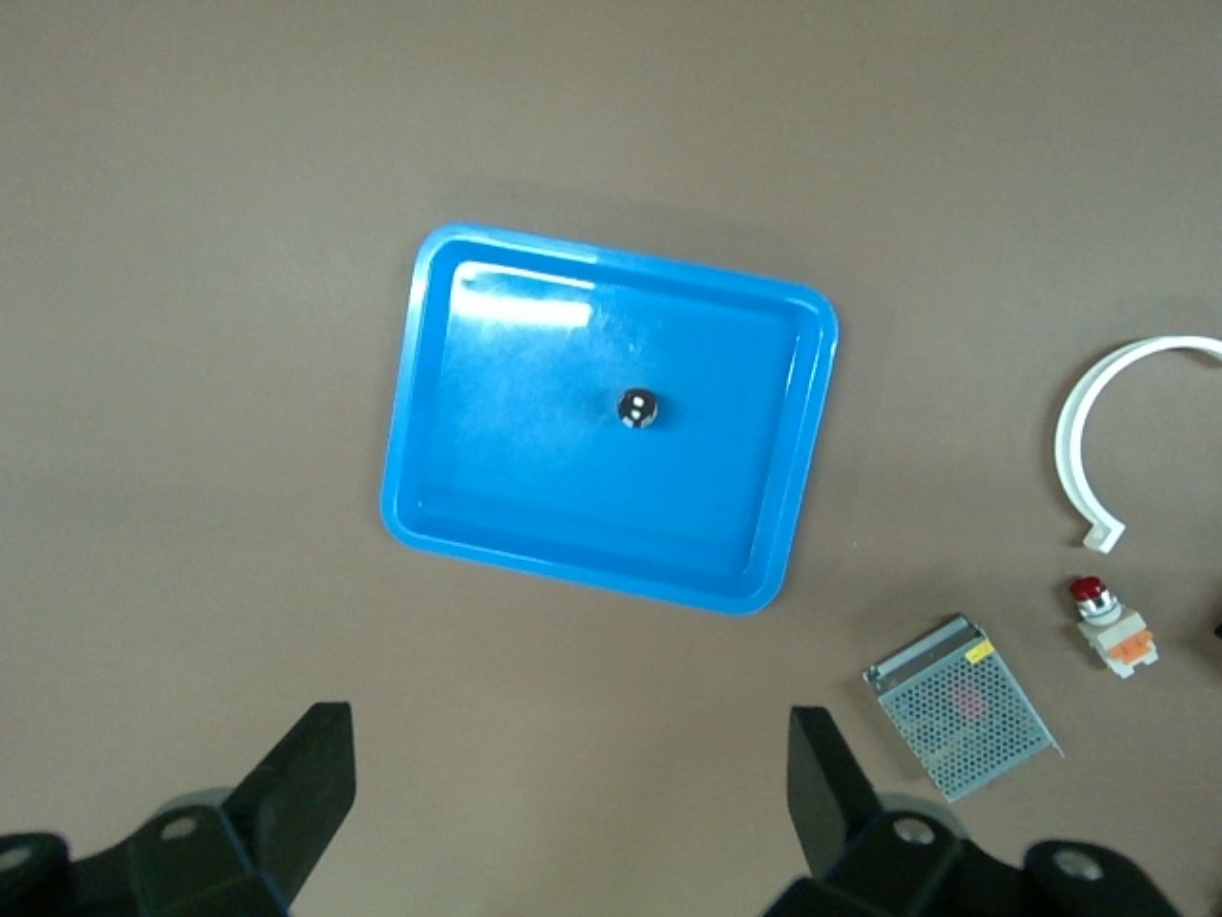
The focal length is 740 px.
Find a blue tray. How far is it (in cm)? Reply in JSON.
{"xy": [524, 463], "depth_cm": 62.3}
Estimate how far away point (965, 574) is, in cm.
61.4
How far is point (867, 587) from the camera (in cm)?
62.0
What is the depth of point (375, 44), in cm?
58.6
